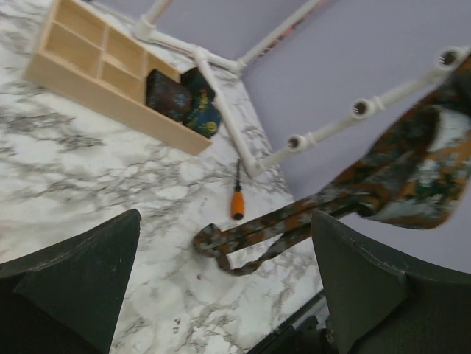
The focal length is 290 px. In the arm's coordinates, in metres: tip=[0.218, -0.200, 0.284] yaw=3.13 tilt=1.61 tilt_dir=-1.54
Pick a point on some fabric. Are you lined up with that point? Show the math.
Fabric: at (408, 184)
Where the gripper would land if it went straight down: (36, 328)
Gap right in the image ≈ 0.140 m
Gap up in the image ≈ 0.071 m
Image right, in the arm's axes = (cos(yaw), sin(yaw)) = (cos(3.13), sin(3.13)) = (-1.000, 0.012)
Image up, in the arm's axes = (-sin(yaw), cos(yaw)) = (-0.012, -1.000)
Move = gap right × image right + gap up × image up = 0.140 × (-1.000, 0.012) + 0.071 × (-0.012, -1.000) = (-0.141, -0.069) m
Target = tip + move = (0.218, -0.200) + (-0.141, -0.069) = (0.077, -0.269) m
Distance to move = √((-0.141)² + (-0.069)²) = 0.157 m
Lined up (within 0.02 m)? 0.157 ≥ 0.02, so no
